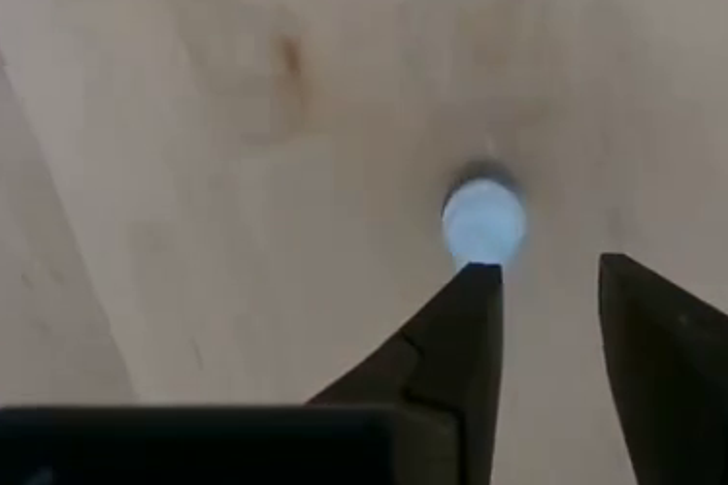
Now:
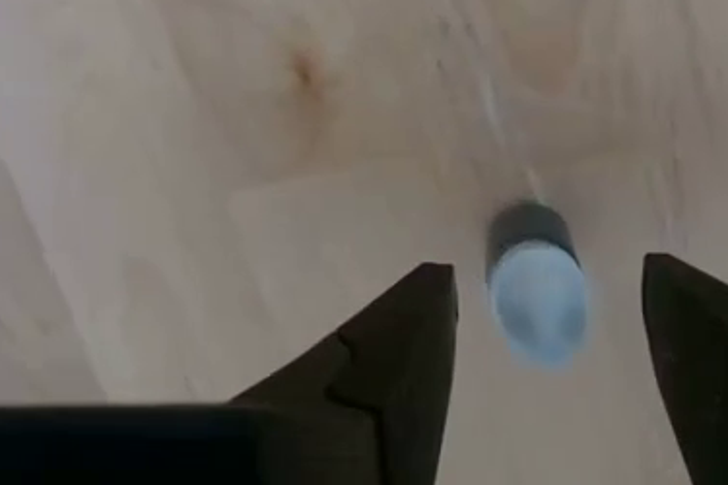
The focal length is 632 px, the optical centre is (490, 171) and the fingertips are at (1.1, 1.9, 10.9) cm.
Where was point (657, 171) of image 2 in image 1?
[589, 131]
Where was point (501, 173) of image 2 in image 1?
[459, 138]
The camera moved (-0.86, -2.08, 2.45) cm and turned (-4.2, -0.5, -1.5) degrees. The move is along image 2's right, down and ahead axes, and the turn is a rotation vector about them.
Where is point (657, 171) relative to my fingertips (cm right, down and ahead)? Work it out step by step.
Same point in image 1: (589, 131)
Lens distortion: small
Corrected for the turn = (589, 131) rotated by (4.2, 0.5, 1.5) degrees = (597, 87)
Parallax in y = 87 - 171 = -84 px
Pixels from centre = 87 - 171 = -84 px
Depth = (focal length * move down - pixels from centre * move ahead) / parallax = (632 * (-2.08) - (-84) * 2.45) / (-84) = (-1314.56 - (-205.8)) / (-84) = -1108.76 / (-84) = 13.2 cm
Right of the camera = (x - centre x) * depth / focal length = (657 - 490) * 13.2 / 632 = 3.5 cm
Down from the camera = (y - centre y) * depth / focal length = (171 - 171) * 13.2 / 632 = 0.0 cm
From the fingertips = (right, down, depth) - fingertips = (3.5, 0.0, 13.2) - (1.1, 1.9, 10.9) = (2.4, -1.9, 2.3) cm
Between the fingers? no
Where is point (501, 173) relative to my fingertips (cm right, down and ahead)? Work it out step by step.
Same point in image 1: (459, 138)
Lens distortion: small
Corrected for the turn = (459, 138) rotated by (4.2, 0.5, 1.5) degrees = (466, 91)
Parallax in y = 91 - 173 = -82 px
Pixels from centre = 91 - 171 = -80 px
Depth = (focal length * move down - pixels from centre * move ahead) / parallax = (632 * (-2.08) - (-80) * 2.45) / (-82) = (-1314.56 - (-196)) / (-82) = -1118.56 / (-82) = 13.6 cm
Right of the camera = (x - centre x) * depth / focal length = (501 - 490) * 13.6 / 632 = 0.2 cm
Down from the camera = (y - centre y) * depth / focal length = (173 - 171) * 13.6 / 632 = 0.0 cm
From the fingertips = (right, down, depth) - fingertips = (0.2, 0.0, 13.6) - (1.1, 1.9, 10.9) = (-0.9, -1.9, 2.7) cm
Between the fingers? no
